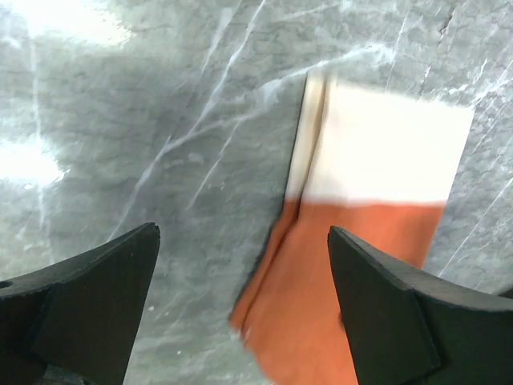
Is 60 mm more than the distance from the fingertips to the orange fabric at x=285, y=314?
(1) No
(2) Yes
1

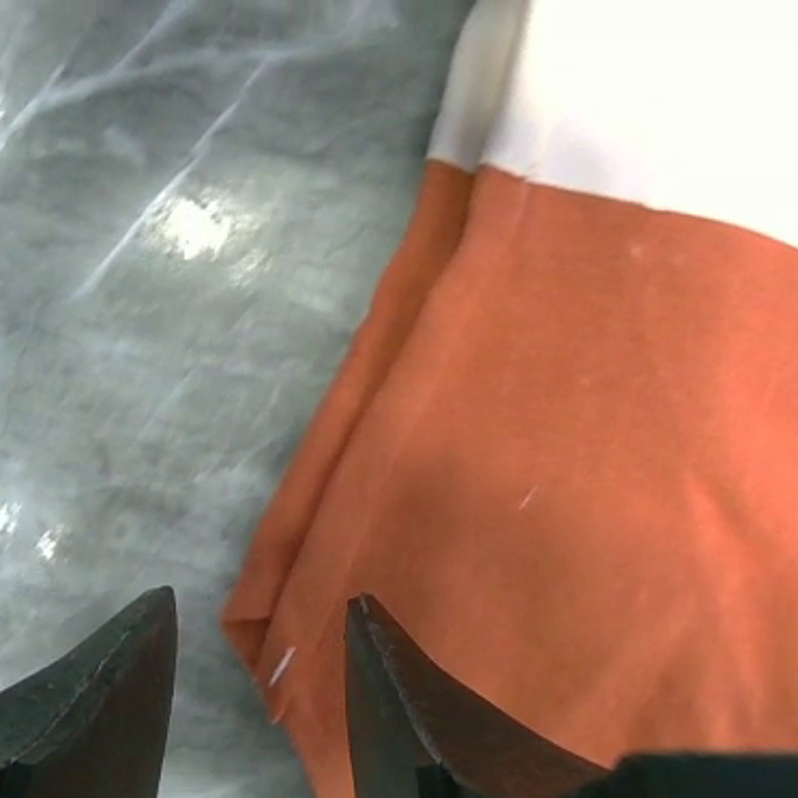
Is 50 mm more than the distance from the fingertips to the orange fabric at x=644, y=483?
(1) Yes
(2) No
2

